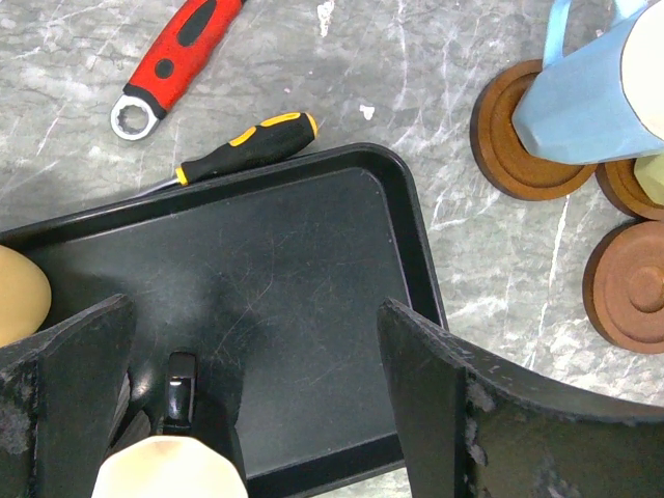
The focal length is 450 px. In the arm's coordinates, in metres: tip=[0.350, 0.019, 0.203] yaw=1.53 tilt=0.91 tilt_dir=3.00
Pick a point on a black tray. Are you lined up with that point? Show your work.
Black tray: pixel (259, 258)
Where the gripper would land, going straight down: (233, 278)
Offset right in the image ≈ 0.019 m
Offset up in the image ≈ 0.015 m
Image right, in the arm's axes = (cos(yaw), sin(yaw)) = (cos(1.53), sin(1.53)) = (0.041, 0.999)
Image up, in the arm's axes = (-sin(yaw), cos(yaw)) = (-0.999, 0.041)
Move = offset right × image right + offset up × image up = 0.019 × (0.041, 0.999) + 0.015 × (-0.999, 0.041) = (-0.014, 0.020) m
Goal = tip + move = (0.350, 0.019) + (-0.014, 0.020) = (0.336, 0.039) m
Distance to move = √((-0.014)² + 0.020²) = 0.024 m
Lined up (within 0.02 m)? 0.024 ≥ 0.02, so no
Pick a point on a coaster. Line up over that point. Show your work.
Coaster: pixel (531, 178)
Where the gripper would land, going straight down: (233, 278)
Offset right in the image ≈ 0.231 m
Offset up in the image ≈ 0.079 m
Image right, in the arm's axes = (cos(yaw), sin(yaw)) = (cos(1.53), sin(1.53)) = (0.041, 0.999)
Image up, in the arm's axes = (-sin(yaw), cos(yaw)) = (-0.999, 0.041)
Move = offset right × image right + offset up × image up = 0.231 × (0.041, 0.999) + 0.079 × (-0.999, 0.041) = (-0.069, 0.234) m
Goal = tip + move = (0.350, 0.019) + (-0.069, 0.234) = (0.281, 0.253) m
Distance to move = √((-0.069)² + 0.234²) = 0.244 m
Lined up to begin with (within 0.02 m)? 0.244 ≥ 0.02, so no
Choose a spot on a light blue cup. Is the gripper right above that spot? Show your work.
Light blue cup: pixel (577, 125)
Where the gripper would land, going straight down: (233, 278)
Offset right in the image ≈ 0.210 m
Offset up in the image ≈ 0.101 m
Image right, in the arm's axes = (cos(yaw), sin(yaw)) = (cos(1.53), sin(1.53)) = (0.041, 0.999)
Image up, in the arm's axes = (-sin(yaw), cos(yaw)) = (-0.999, 0.041)
Move = offset right × image right + offset up × image up = 0.210 × (0.041, 0.999) + 0.101 × (-0.999, 0.041) = (-0.092, 0.214) m
Goal = tip + move = (0.350, 0.019) + (-0.092, 0.214) = (0.258, 0.233) m
Distance to move = √((-0.092)² + 0.214²) = 0.233 m
Lined up (within 0.02 m)? 0.233 ≥ 0.02, so no
